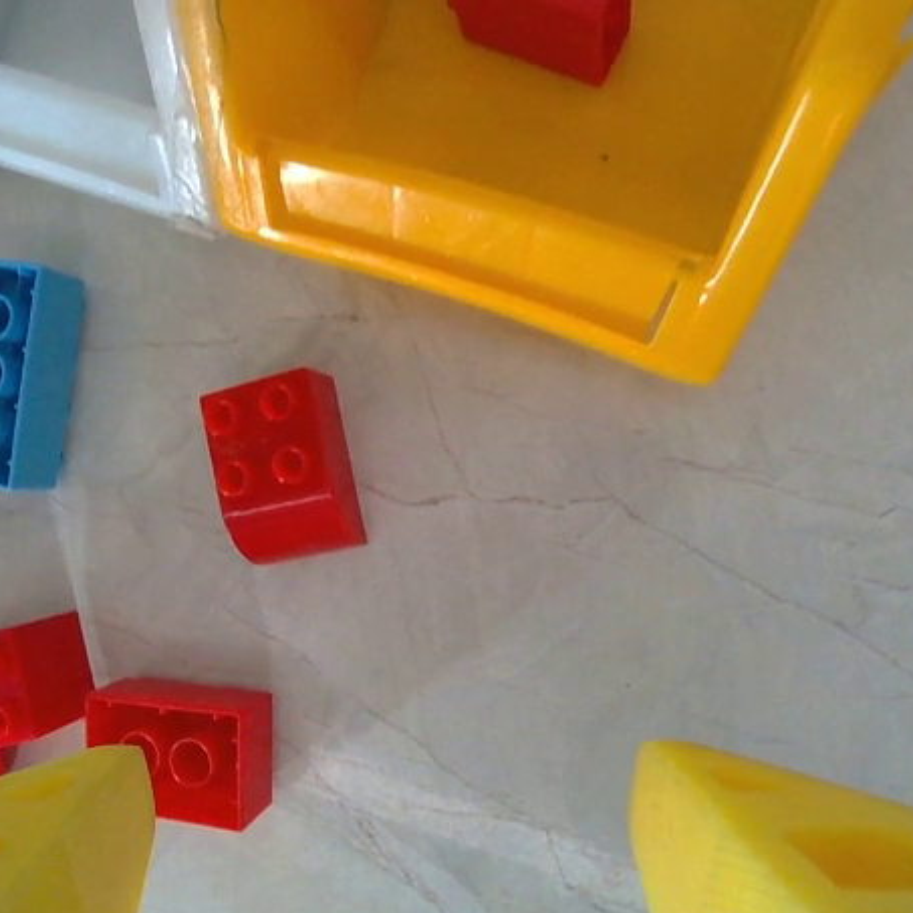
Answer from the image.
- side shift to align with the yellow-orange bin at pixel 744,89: 8.4 cm to the right.
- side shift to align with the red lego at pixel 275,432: 2.7 cm to the left.
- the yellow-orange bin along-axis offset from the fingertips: 13.7 cm.
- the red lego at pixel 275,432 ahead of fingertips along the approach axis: 11.7 cm.
